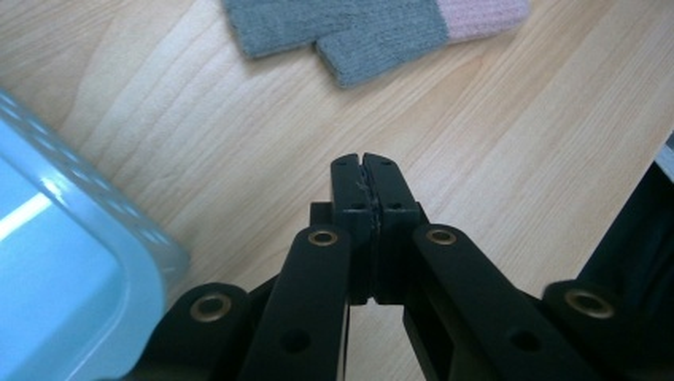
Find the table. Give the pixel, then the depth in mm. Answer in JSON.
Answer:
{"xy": [517, 135], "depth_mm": 193}

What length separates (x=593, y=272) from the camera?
19.3 cm

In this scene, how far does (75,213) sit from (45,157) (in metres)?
0.01

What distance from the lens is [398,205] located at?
0.09 meters

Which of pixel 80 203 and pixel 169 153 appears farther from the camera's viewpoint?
pixel 169 153

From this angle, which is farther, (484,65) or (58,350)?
(484,65)

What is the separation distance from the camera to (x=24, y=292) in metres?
0.14

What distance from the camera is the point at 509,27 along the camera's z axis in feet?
0.61

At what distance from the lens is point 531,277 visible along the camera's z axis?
184 mm

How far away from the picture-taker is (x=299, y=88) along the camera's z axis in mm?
171

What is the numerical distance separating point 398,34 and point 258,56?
0.07 metres

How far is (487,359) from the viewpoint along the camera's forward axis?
0.05m

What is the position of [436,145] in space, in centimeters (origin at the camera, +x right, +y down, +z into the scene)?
(5.2, -2.4, 18.2)

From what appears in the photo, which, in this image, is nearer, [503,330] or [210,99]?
[503,330]

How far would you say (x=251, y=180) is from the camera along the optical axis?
0.16 m

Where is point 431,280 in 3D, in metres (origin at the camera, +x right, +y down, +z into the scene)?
(0.018, 0.017, 0.067)

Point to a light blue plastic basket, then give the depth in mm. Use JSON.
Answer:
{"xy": [118, 230], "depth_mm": 72}

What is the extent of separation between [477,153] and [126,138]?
6.81 inches

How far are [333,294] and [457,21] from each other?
17.0 centimetres
